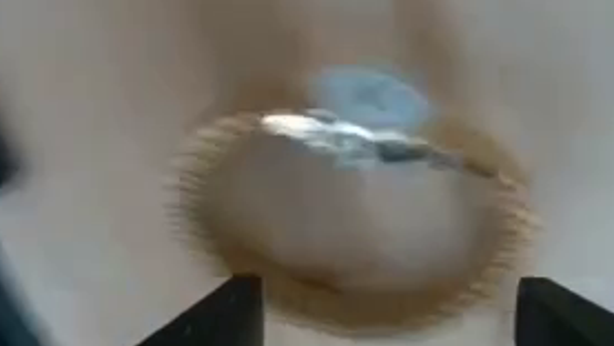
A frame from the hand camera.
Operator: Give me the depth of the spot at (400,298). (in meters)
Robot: 0.144 meters
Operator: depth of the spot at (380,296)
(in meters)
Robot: 0.145 meters
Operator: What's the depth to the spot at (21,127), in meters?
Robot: 0.146 meters
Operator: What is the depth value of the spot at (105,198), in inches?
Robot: 5.9 inches
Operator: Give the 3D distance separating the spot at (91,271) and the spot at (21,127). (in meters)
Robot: 0.035 meters
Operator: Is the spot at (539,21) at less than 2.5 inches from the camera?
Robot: no
